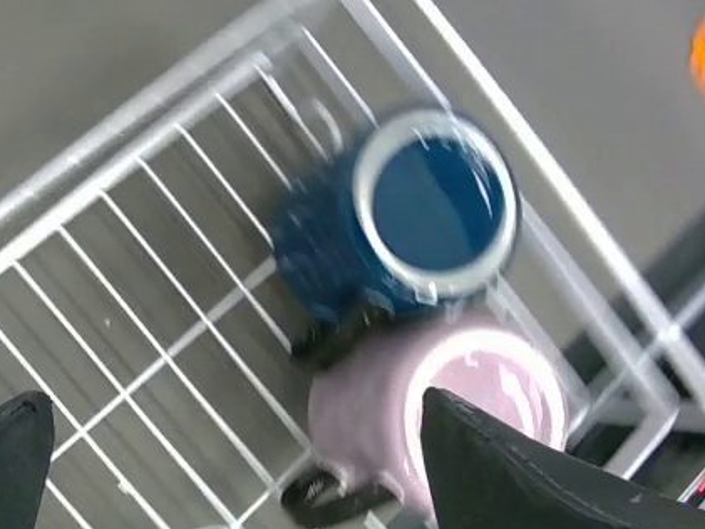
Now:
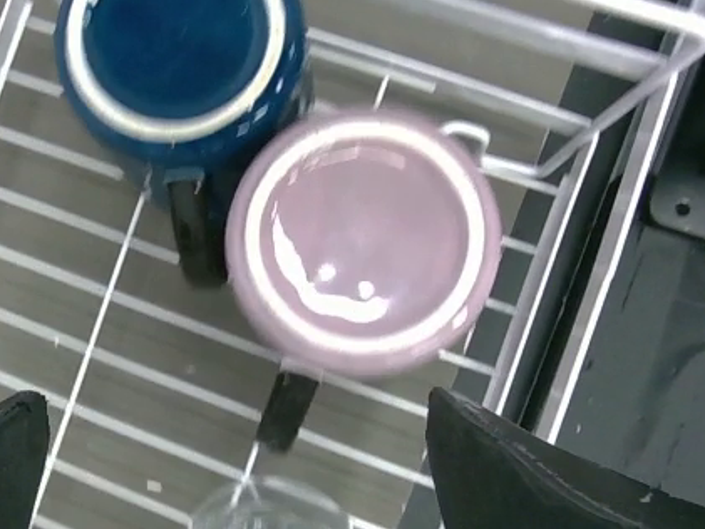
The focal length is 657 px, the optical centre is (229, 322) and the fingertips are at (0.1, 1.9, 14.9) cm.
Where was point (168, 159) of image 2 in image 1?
[380, 283]
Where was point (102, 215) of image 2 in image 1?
[224, 244]
